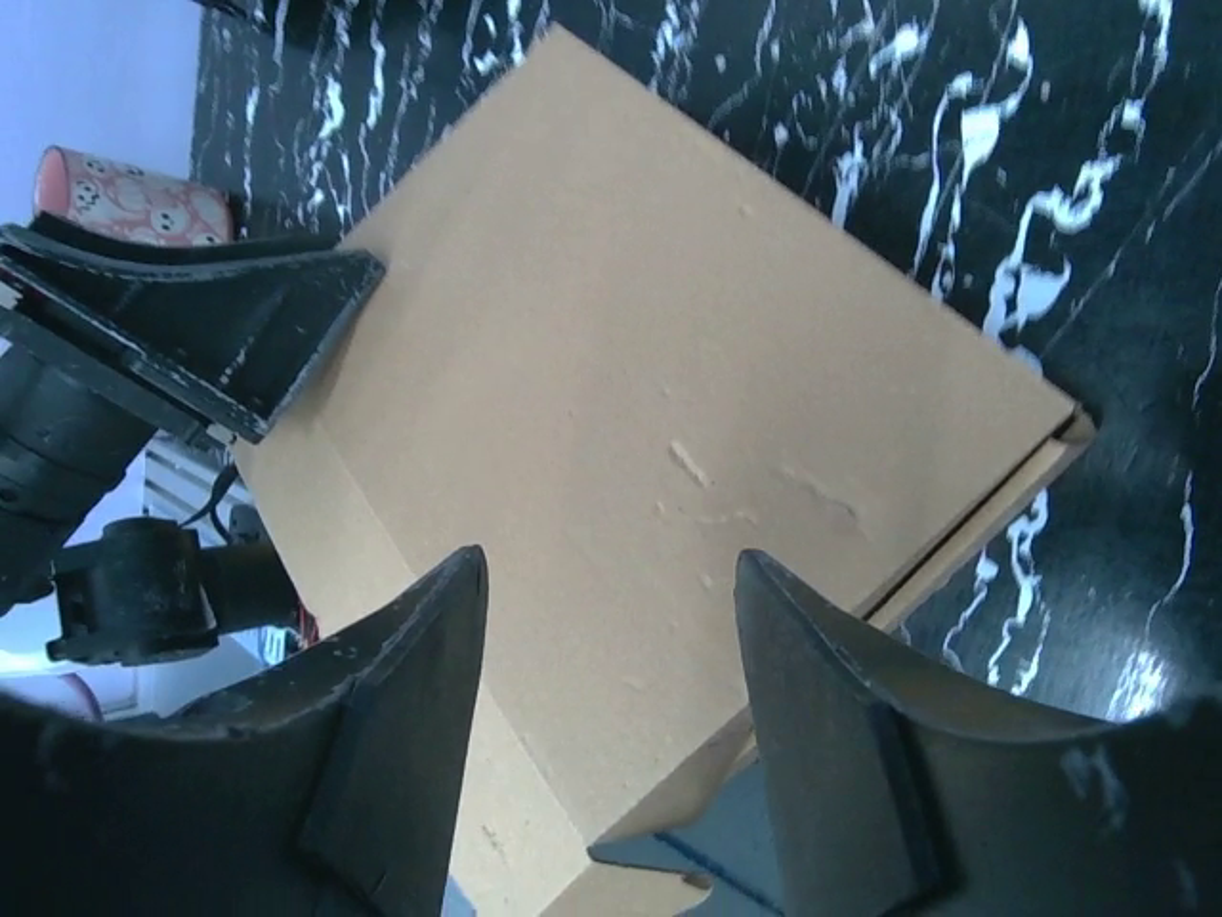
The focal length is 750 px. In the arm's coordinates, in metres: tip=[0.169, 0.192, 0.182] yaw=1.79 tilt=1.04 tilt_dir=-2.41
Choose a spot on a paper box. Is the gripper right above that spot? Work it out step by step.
Paper box: pixel (621, 371)
Spot straight below the gripper: (798, 529)
Error right in the image ≈ -0.062 m
Error up in the image ≈ 0.049 m
Image right, in the arm's axes = (cos(yaw), sin(yaw)) = (cos(1.79), sin(1.79)) = (-0.217, 0.976)
Image up, in the arm's axes = (-sin(yaw), cos(yaw)) = (-0.976, -0.217)
Move = error right × image right + error up × image up = -0.062 × (-0.217, 0.976) + 0.049 × (-0.976, -0.217) = (-0.034, -0.071) m
Goal = tip + move = (0.169, 0.192) + (-0.034, -0.071) = (0.135, 0.121) m
Distance to move = √((-0.034)² + (-0.071)²) = 0.079 m
Lined up (within 0.02 m)? 0.079 ≥ 0.02, so no
